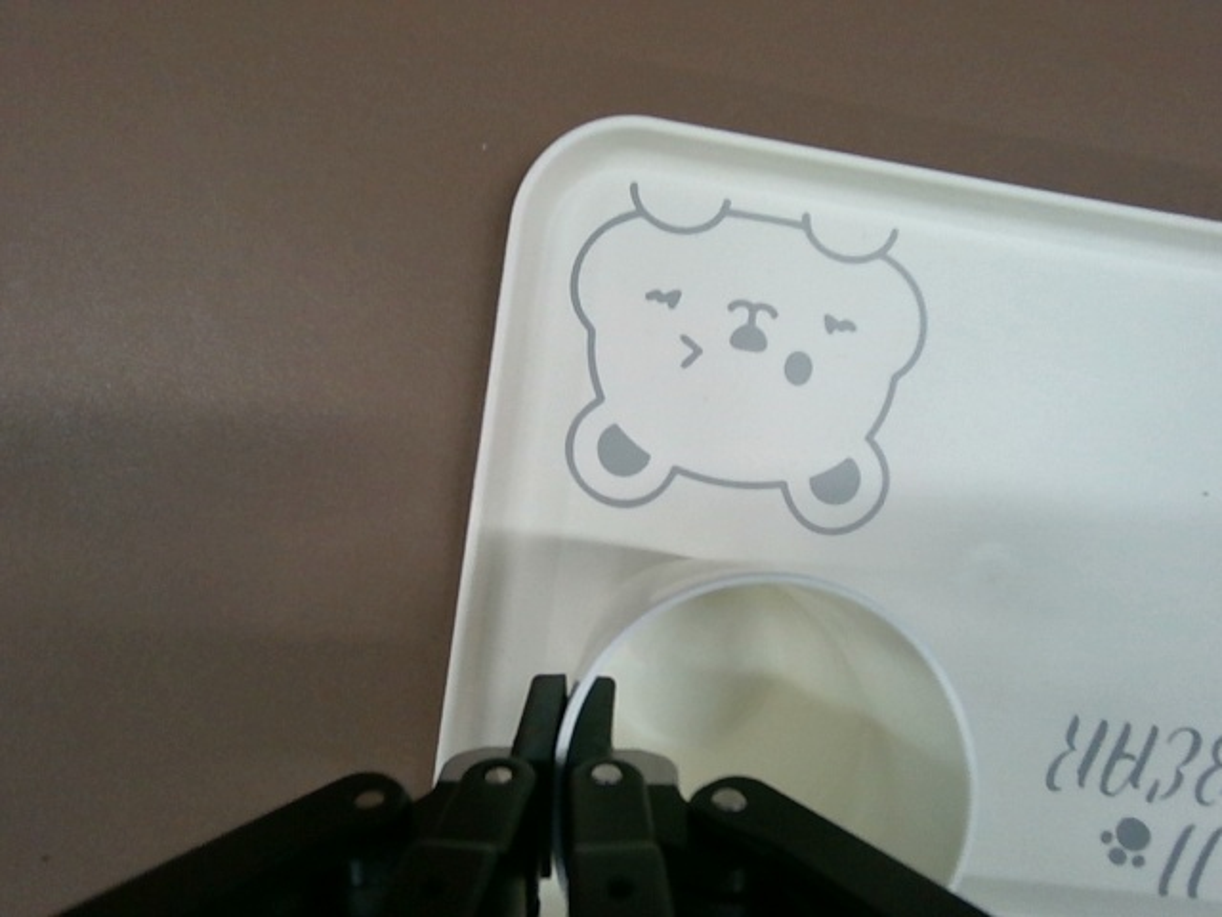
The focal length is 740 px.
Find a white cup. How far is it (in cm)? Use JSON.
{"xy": [770, 677], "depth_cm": 20.5}
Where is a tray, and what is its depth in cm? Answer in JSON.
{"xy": [948, 415], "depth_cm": 21.6}
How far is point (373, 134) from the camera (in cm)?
20.4
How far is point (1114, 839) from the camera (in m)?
0.22
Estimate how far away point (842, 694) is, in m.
0.18
